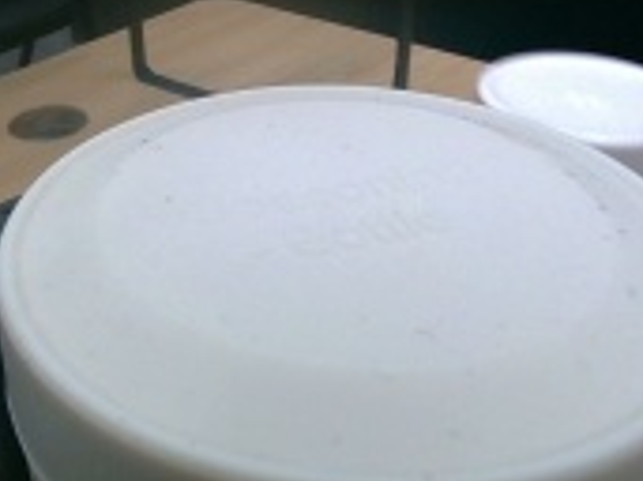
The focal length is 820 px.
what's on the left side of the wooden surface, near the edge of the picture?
a dark round disc
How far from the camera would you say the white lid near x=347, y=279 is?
0.072 meters
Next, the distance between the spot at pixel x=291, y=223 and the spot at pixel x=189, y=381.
0.021 meters
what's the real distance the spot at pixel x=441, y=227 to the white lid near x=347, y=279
0.012 meters
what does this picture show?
a close-up of a big round white lid or container top with faint raised lettering, with another white round item and a light wooden surface behind it.
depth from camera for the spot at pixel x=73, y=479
0.064 meters
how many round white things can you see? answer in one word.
two
